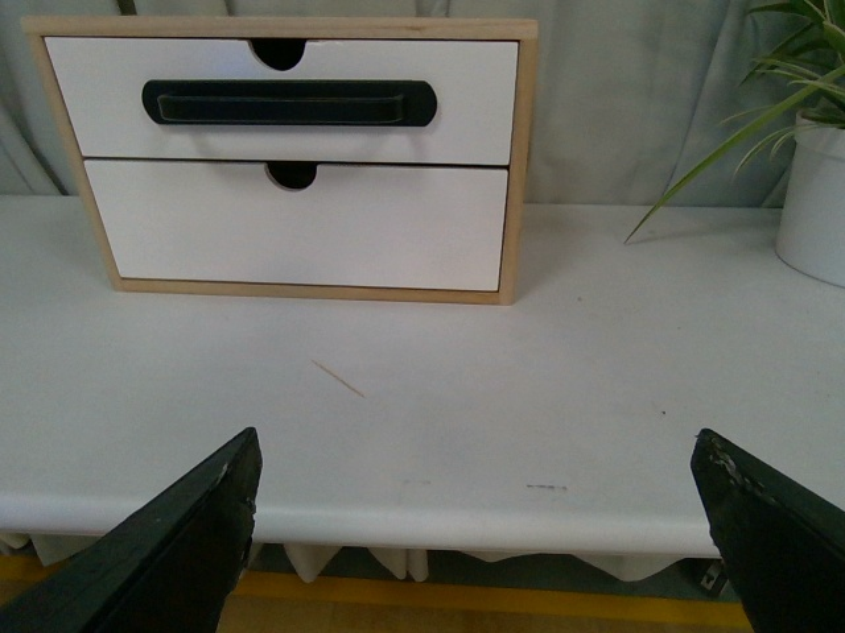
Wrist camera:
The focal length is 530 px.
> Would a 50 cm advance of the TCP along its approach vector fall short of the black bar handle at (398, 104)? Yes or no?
No
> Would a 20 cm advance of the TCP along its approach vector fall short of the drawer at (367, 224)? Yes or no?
Yes
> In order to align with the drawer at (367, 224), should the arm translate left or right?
Left, I think.
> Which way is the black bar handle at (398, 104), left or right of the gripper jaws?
From what I can see, left.
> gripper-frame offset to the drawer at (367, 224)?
Move the gripper 5.2 cm to the left, 6.8 cm down and 31.3 cm forward.
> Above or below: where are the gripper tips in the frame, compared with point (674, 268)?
The gripper tips appear below point (674, 268) in the frame.
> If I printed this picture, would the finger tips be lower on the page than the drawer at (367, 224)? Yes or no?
Yes.
